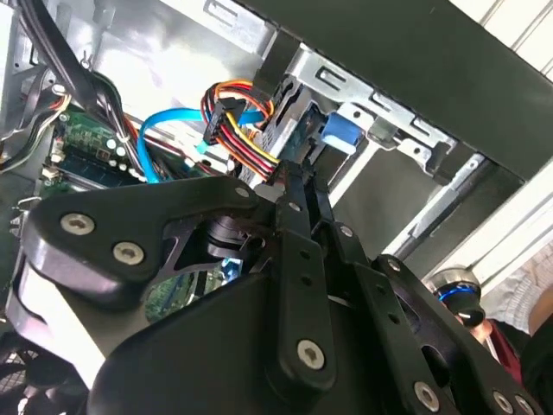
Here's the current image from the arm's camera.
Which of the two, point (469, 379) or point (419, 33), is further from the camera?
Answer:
Of the two, point (469, 379) and point (419, 33), the farther is point (419, 33).
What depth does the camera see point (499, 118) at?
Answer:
The photo places point (499, 118) at a depth of 14.1 centimetres.
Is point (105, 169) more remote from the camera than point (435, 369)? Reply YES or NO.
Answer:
YES
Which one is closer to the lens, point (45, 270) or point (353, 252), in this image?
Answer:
From the camera's viewpoint, the closer of point (45, 270) and point (353, 252) is point (45, 270).
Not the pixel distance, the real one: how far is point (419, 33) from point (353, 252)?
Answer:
Between point (419, 33) and point (353, 252), the distance is 8.2 centimetres.
